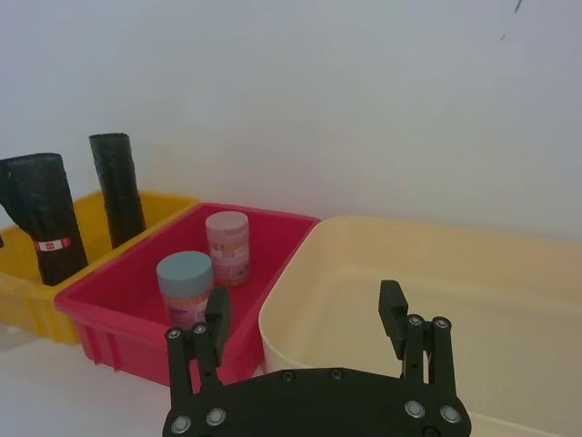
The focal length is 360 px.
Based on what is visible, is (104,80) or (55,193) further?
(104,80)

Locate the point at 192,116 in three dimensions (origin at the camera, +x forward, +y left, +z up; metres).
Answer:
(0.518, 0.146, 0.149)

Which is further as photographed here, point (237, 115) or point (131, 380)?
point (237, 115)

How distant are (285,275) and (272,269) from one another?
0.131m

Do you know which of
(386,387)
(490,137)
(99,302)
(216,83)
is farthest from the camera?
(216,83)

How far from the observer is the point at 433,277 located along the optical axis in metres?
0.428

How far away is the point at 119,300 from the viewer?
0.360m

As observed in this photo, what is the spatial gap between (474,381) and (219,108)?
1.441 ft

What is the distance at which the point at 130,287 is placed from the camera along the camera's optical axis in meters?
0.373

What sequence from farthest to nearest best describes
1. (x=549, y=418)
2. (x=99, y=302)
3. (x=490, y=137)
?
(x=490, y=137) > (x=99, y=302) > (x=549, y=418)

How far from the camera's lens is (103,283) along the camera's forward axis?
1.113ft

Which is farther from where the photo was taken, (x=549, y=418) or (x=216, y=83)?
(x=216, y=83)

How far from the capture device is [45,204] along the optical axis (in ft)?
1.130

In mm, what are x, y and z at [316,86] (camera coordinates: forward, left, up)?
(446, -30, 166)

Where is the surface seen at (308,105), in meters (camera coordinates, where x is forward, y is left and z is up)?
(0.459, -0.021, 0.146)

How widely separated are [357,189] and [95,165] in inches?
13.17

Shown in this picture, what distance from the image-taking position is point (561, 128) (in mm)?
378

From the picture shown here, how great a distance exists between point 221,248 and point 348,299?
0.511 ft

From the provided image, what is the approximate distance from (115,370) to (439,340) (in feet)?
0.963

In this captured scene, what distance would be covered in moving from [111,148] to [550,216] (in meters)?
0.526

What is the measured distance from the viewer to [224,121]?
50.6 cm

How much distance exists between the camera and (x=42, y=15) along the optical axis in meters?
0.538

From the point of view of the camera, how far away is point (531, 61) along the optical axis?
0.365m
